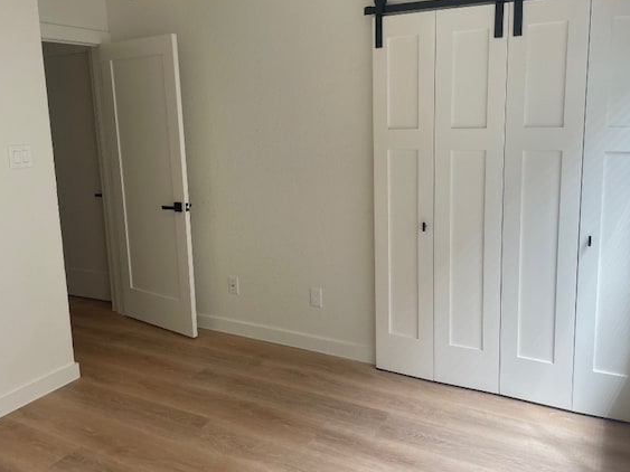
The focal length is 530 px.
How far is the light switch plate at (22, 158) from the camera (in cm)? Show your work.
Endpoints: (8, 156), (32, 156)
True span: about 12.4 cm
Span in pixels = 32 - 8 = 24 px
Distance from the camera = focal length * true span / span in pixels = 530 * 12.4 / 24 = 273.8 cm
